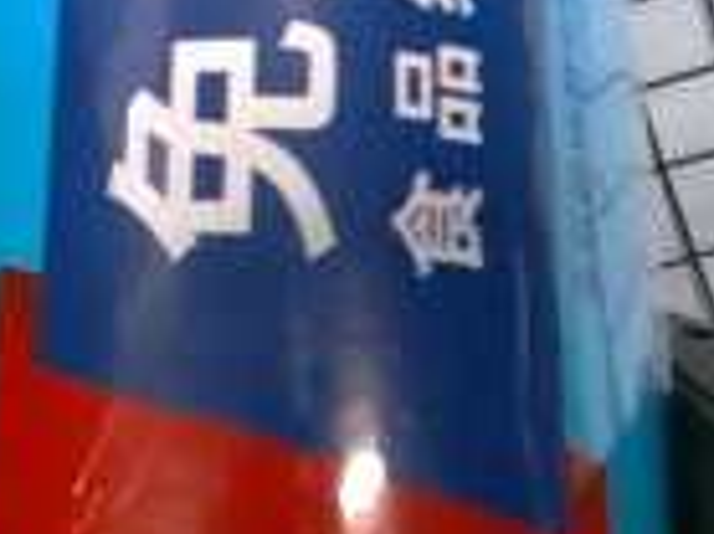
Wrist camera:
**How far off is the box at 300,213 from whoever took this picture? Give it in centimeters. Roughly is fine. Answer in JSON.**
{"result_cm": 6}

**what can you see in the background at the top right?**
there's a white area crossed by dark lines, like a grid.

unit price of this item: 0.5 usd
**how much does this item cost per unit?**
it costs 0.5 usd per unit.

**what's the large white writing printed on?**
a dark blue area of the package

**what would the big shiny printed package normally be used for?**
holding a product

